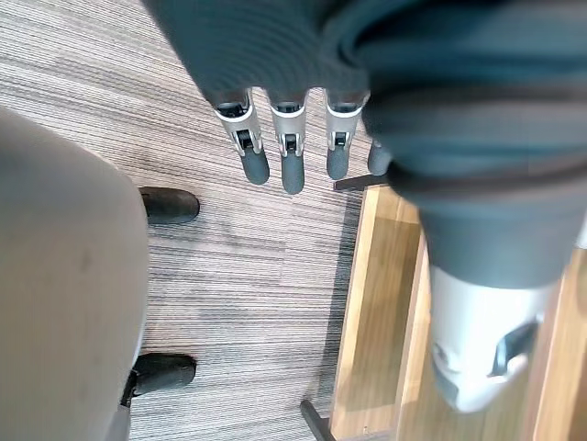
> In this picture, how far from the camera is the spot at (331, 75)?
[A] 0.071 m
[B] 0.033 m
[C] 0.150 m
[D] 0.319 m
[A] 0.071 m
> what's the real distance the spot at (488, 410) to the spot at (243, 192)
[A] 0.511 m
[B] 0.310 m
[A] 0.511 m
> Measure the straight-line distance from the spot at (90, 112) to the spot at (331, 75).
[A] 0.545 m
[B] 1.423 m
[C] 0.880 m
[A] 0.545 m
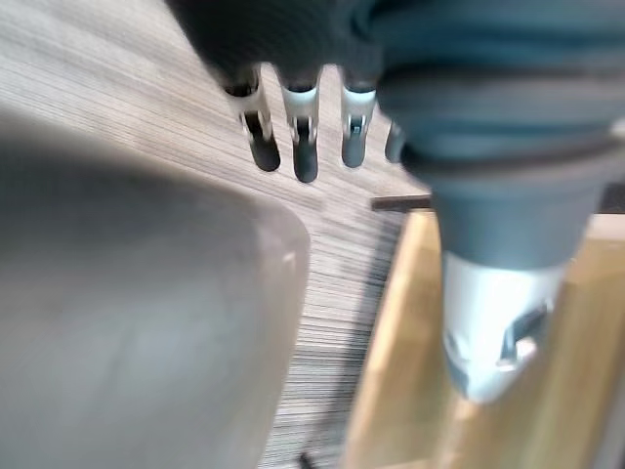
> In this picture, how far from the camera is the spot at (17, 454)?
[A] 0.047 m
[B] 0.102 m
[B] 0.102 m
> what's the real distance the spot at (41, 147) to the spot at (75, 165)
0.016 m
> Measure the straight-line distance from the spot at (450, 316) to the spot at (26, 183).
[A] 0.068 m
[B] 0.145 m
[B] 0.145 m
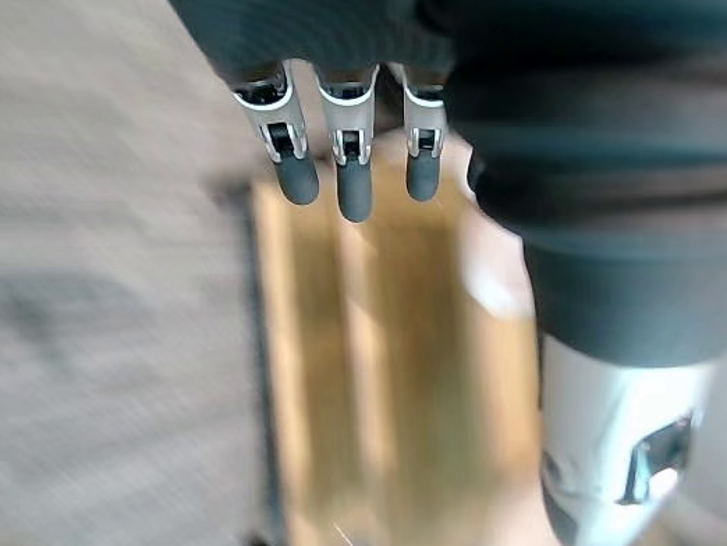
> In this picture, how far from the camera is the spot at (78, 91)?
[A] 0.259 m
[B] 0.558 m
[B] 0.558 m
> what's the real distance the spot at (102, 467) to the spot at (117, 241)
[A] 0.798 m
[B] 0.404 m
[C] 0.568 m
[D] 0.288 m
[D] 0.288 m
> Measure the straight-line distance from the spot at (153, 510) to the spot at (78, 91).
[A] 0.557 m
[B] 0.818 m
[A] 0.557 m
